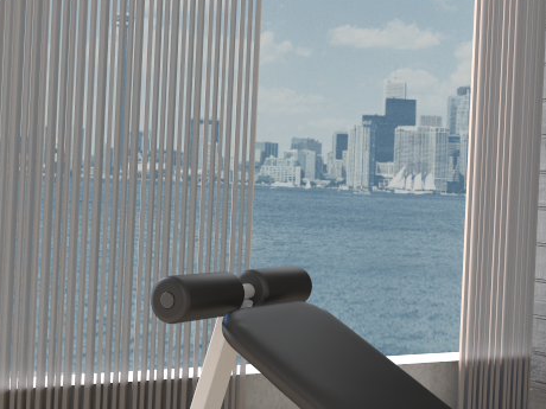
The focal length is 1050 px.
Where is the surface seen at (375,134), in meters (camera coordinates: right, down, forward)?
(3.20, -2.19, 32.71)

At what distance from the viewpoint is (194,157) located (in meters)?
3.50

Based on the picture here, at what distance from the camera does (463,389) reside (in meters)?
4.05

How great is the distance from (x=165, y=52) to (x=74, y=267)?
739 mm

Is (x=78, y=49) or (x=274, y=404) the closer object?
(x=78, y=49)

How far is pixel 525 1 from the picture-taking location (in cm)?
414

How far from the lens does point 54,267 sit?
3.30 metres

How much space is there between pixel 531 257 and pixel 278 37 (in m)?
29.1

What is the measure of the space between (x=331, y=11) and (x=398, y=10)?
2075 millimetres

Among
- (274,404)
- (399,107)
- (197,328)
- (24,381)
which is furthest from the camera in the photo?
(399,107)

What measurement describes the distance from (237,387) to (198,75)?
42.6 inches

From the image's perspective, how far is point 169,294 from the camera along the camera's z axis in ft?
5.98

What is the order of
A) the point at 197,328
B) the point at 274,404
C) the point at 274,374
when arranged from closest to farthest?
1. the point at 274,374
2. the point at 197,328
3. the point at 274,404

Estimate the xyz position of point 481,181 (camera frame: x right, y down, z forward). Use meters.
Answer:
(0.82, -0.09, 4.09)

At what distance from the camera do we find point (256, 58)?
11.8 ft

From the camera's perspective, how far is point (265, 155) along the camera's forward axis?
108ft

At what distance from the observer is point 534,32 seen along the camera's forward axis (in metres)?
4.17

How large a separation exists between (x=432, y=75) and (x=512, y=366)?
29.1 meters

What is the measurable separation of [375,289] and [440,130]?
17.7ft

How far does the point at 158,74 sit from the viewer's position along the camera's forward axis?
345cm

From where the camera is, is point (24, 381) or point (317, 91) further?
point (317, 91)

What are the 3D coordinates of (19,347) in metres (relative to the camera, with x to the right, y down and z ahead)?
(-0.75, 0.43, 3.26)

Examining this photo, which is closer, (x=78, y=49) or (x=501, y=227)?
(x=78, y=49)
